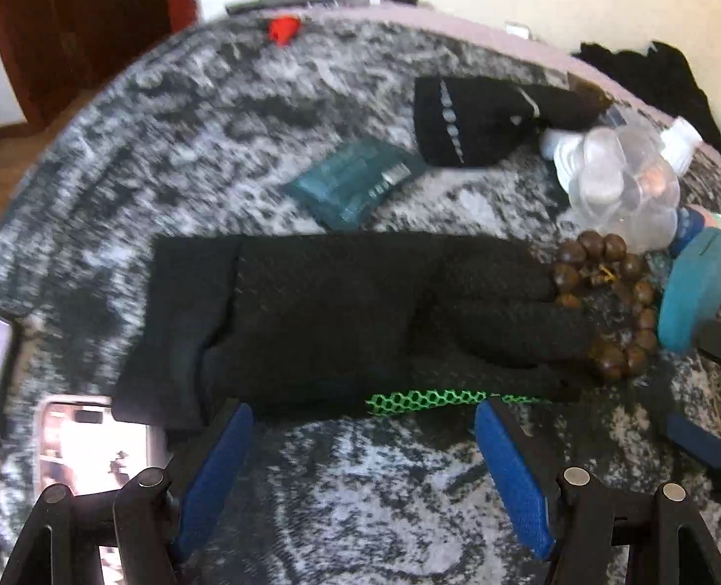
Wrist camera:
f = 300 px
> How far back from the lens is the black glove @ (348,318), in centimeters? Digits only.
14.1
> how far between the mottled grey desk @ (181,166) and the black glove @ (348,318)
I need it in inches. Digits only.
6.8
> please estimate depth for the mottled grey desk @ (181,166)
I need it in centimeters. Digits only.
20.6
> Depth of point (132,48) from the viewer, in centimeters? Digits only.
77.7
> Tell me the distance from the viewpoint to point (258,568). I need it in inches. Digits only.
4.0
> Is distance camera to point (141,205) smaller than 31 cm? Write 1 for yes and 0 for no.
1
